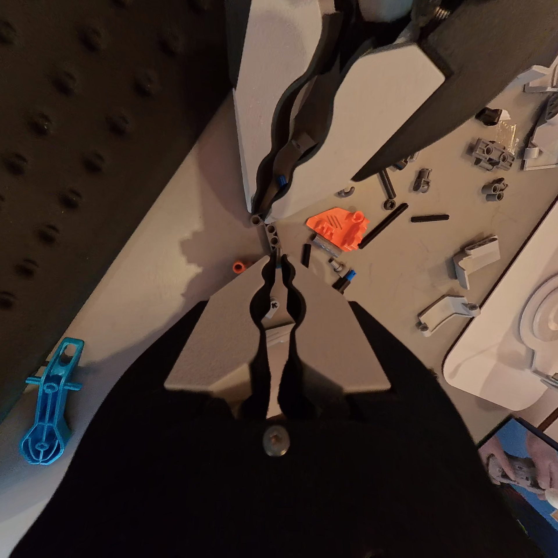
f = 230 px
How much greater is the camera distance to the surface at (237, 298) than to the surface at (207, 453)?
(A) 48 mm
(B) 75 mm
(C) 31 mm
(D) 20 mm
A
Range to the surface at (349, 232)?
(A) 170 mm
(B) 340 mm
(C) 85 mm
A
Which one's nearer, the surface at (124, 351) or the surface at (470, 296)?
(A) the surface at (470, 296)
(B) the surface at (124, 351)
B
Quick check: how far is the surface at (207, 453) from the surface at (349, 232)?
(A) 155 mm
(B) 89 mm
A
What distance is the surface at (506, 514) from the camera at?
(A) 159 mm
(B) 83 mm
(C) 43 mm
C
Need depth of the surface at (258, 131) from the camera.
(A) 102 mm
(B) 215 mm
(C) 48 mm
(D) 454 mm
A
